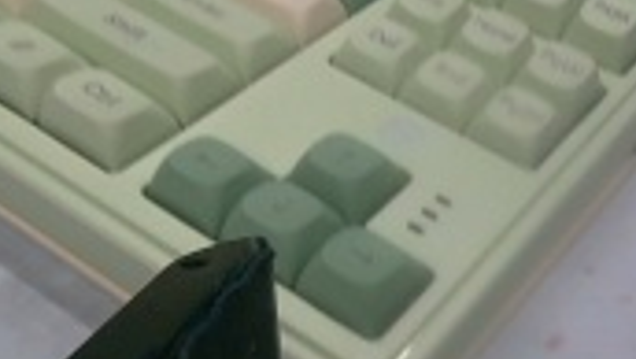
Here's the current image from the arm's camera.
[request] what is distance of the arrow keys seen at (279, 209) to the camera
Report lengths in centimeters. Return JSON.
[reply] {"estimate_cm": 15.7}
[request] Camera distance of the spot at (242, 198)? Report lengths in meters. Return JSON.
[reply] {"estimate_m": 0.159}
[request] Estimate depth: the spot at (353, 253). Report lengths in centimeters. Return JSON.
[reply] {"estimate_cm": 15.0}
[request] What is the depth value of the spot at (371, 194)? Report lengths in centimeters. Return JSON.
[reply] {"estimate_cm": 16.5}
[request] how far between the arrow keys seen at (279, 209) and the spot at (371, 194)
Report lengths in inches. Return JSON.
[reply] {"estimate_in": 0.8}
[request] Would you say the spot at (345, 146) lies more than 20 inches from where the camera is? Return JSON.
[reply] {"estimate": false}
